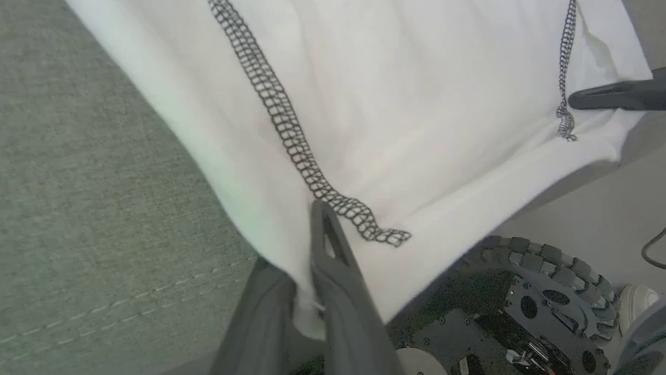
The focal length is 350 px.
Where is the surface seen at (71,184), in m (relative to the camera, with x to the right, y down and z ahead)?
(-0.079, -0.001, 0.102)

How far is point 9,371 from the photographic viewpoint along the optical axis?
94mm

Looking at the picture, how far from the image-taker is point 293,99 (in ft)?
0.405

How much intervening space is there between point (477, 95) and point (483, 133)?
0.76 inches

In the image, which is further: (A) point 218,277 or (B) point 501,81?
(B) point 501,81

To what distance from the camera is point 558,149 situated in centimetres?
19.5

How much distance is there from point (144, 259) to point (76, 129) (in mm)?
46

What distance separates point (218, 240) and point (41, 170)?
57mm

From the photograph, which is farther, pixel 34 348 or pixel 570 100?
pixel 570 100

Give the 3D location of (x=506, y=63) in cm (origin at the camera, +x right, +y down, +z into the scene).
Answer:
(9.4, -6.7, 19.1)

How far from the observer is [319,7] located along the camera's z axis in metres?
0.139

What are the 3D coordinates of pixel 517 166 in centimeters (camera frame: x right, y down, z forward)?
(9.2, -1.1, 17.8)

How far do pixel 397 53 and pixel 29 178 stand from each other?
0.141 m

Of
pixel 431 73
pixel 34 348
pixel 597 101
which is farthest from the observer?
pixel 597 101

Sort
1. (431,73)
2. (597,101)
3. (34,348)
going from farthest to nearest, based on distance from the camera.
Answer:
(597,101), (431,73), (34,348)

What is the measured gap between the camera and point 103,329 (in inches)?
4.15

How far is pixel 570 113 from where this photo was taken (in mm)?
216

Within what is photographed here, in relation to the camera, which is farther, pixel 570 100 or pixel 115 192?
pixel 570 100

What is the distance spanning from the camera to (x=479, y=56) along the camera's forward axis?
7.12 inches

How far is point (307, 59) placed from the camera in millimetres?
129

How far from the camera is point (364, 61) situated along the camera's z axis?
0.475 ft

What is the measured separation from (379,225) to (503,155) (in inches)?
3.32

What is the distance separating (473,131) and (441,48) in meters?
0.043
